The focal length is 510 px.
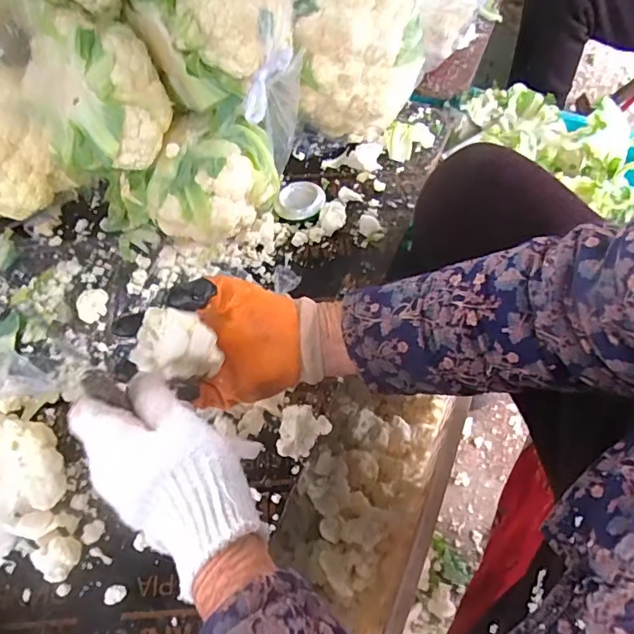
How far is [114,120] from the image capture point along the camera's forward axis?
45.2 cm

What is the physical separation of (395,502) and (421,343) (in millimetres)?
293

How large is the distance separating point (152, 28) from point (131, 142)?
0.105m

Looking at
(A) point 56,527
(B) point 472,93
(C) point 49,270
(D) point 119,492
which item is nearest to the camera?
(D) point 119,492

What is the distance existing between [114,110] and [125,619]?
0.428 meters

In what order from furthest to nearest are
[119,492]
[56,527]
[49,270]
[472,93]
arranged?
[472,93] → [49,270] → [56,527] → [119,492]

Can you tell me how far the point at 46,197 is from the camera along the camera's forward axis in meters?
0.534

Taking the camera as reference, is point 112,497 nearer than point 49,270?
Yes

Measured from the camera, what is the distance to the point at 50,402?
49.4cm

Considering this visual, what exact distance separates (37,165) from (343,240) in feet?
1.092

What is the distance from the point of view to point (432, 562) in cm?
73.3

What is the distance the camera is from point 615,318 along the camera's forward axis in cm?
28.4

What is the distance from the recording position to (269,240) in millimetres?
598

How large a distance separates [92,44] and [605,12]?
0.827m

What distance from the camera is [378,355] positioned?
0.390m

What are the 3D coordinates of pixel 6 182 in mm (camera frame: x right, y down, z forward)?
(-303, -132, 499)

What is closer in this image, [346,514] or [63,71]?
[63,71]

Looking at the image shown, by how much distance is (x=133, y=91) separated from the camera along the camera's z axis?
45.8 cm

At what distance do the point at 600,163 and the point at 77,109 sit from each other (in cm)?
68.3

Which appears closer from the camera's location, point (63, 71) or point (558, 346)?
point (558, 346)

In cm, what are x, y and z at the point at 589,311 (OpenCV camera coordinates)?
(16.2, -0.3, 30.3)

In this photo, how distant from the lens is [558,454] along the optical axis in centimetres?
42.7

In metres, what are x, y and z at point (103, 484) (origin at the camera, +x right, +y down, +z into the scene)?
(-0.133, 0.104, 0.317)
